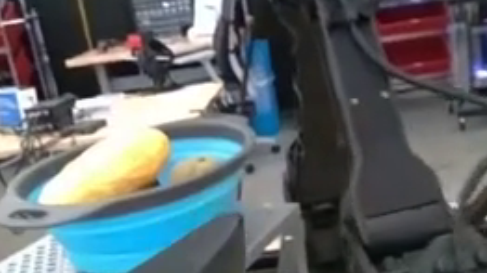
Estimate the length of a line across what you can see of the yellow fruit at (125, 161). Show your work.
Real size ≈ 10.3 cm
Edge pixels: (43, 189), (170, 146)
Apparent size = √((170 − 43)² + (189 − 146)²) = 134 px
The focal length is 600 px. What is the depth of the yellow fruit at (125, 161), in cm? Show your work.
Distance = focal length × real size / apparent size = 600 × 10.3 / 134 = 46.1 cm
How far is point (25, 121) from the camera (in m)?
2.10
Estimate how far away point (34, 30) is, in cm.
414.0
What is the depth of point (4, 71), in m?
4.02
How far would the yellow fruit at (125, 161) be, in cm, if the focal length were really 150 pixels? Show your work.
Distance = focal length × real size / apparent size = 150 × 10.3 / 134 = 11.5 cm
